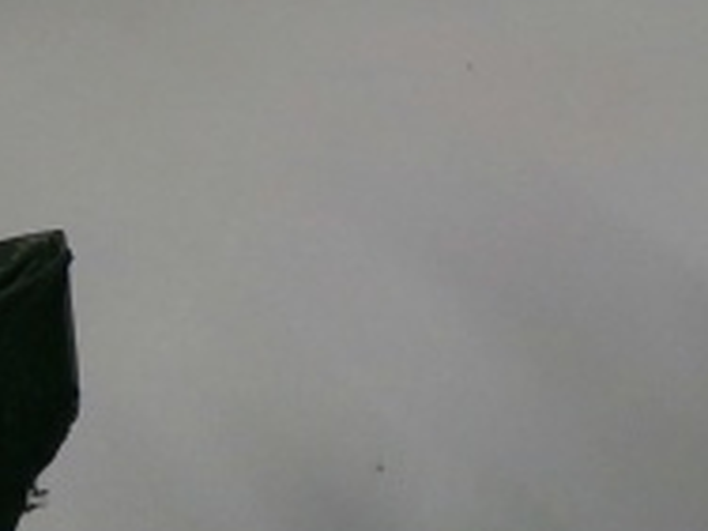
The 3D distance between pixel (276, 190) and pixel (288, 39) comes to 6.6 centimetres.
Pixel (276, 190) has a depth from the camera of 21.1 centimetres.
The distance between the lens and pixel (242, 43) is 25.6 centimetres.
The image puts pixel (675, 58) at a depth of 21.4 centimetres.
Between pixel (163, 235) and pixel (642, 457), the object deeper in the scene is pixel (163, 235).
